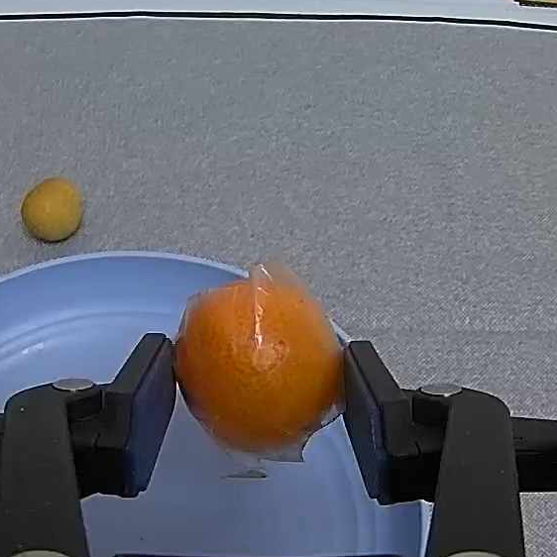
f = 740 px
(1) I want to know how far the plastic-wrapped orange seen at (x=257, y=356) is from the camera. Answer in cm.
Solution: 13 centimeters.
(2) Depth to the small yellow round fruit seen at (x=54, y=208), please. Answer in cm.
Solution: 31 centimeters.
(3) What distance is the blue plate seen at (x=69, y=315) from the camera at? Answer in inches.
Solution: 11 inches.
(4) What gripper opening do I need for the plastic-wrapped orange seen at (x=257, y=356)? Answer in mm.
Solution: 31 millimeters.
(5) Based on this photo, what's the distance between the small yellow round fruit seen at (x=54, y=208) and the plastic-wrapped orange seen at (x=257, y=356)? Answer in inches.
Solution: 8 inches.
